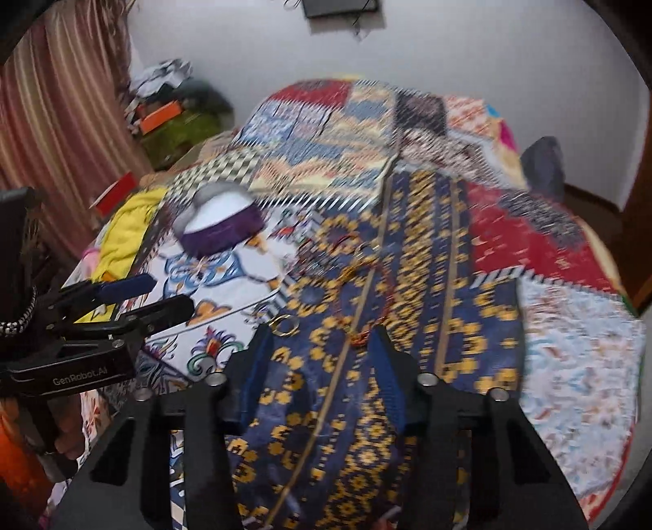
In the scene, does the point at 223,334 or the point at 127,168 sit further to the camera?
the point at 127,168

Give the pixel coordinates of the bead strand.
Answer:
[361,336]

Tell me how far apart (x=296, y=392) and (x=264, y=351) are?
0.216 ft

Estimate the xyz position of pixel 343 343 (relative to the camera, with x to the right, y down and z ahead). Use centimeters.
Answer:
(1.8, 5.1, 16.9)

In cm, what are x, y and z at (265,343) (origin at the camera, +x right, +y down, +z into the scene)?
(-2.2, 3.1, 10.2)

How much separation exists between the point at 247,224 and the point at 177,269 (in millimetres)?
90

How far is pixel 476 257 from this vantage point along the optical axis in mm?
171

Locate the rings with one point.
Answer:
(284,325)

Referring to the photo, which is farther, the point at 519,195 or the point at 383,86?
the point at 383,86

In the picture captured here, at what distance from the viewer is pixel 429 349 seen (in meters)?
0.136

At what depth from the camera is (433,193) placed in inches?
8.85

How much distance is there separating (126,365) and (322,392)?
0.377ft

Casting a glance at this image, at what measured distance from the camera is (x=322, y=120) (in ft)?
1.921

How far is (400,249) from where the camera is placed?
21.9 centimetres

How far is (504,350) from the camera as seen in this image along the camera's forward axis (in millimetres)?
100

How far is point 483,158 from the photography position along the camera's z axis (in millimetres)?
443

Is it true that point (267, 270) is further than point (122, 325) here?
Yes

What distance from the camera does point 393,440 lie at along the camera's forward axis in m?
0.115

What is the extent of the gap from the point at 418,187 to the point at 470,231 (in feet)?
0.229
